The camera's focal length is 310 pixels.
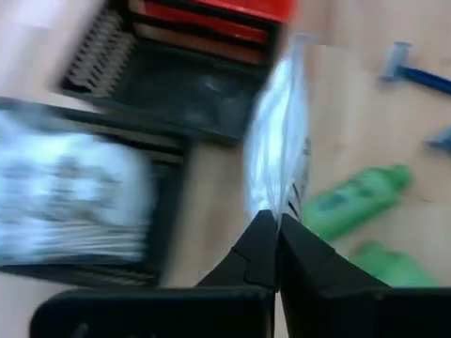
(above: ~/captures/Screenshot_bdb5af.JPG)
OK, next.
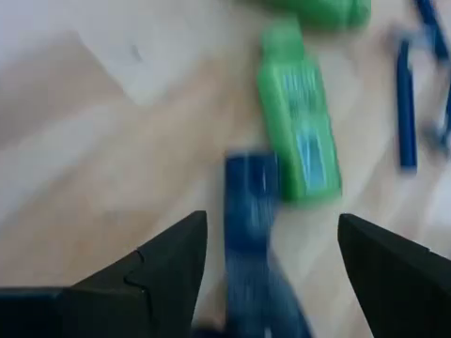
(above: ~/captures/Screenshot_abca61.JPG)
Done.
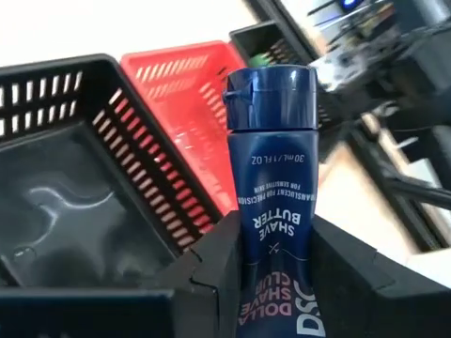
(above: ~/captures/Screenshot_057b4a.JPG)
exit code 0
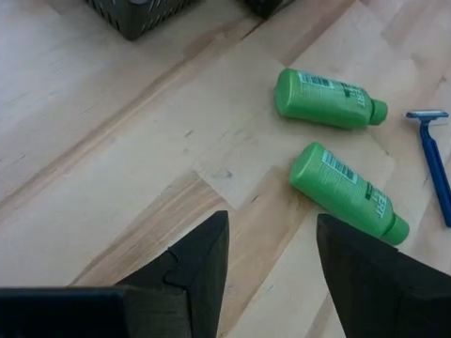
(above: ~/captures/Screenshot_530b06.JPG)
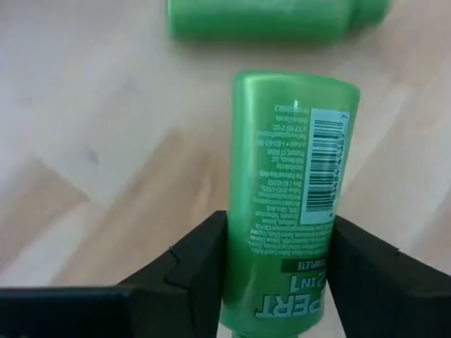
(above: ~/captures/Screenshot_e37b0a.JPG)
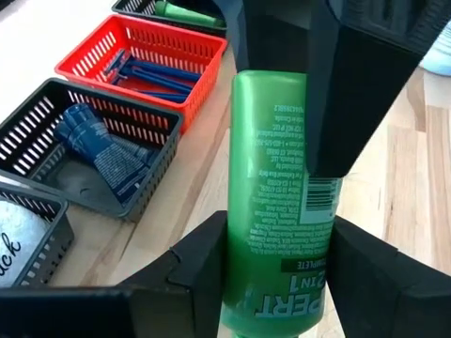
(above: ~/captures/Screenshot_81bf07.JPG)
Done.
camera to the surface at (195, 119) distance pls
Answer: Around 35.6 cm.
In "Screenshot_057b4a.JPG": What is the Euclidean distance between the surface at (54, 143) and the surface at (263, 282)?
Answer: Around 17.5 cm, point to point.
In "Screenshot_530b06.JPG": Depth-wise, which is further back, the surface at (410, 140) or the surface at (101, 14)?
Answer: The surface at (410, 140) is the more distant one.
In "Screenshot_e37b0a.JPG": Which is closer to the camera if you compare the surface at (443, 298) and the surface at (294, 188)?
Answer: The closer one is the surface at (443, 298).
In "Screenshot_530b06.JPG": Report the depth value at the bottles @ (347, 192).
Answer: 20.6 cm or so.
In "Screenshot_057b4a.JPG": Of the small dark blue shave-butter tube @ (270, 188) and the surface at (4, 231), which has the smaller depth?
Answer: The small dark blue shave-butter tube @ (270, 188) is in front.
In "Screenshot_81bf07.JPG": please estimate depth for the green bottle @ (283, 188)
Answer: Roughly 8.0 cm.
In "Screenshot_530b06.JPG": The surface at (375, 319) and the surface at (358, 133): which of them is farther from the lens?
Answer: The surface at (358, 133), by depth.
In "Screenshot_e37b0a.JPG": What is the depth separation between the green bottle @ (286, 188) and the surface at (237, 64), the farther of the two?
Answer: Roughly 6.5 cm farther from the camera.
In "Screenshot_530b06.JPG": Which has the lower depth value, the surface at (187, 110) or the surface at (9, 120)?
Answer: The surface at (9, 120), by the look of it.
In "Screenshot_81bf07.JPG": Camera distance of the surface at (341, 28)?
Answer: That's 6.2 cm.
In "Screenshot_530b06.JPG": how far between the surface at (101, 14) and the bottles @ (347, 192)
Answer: They're about 21.1 cm apart.
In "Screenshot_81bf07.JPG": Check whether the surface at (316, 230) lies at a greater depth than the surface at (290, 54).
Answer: no
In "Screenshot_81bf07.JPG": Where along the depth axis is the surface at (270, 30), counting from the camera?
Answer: The surface at (270, 30) sits about 10.5 cm away.
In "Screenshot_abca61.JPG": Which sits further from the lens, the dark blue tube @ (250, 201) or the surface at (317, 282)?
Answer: The surface at (317, 282).
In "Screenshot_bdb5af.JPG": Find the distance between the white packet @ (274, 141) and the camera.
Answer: 11.9 cm.
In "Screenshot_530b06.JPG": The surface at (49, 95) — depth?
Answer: Approximately 19.3 cm.
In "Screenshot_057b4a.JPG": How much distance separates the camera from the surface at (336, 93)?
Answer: 43.4 cm from the camera.
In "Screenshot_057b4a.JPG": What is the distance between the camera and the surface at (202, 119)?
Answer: Roughly 29.2 cm.
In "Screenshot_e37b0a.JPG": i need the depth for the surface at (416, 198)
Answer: Maybe 15.0 cm.
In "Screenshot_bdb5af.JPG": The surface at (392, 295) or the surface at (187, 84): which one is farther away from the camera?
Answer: The surface at (187, 84) is the farther one.
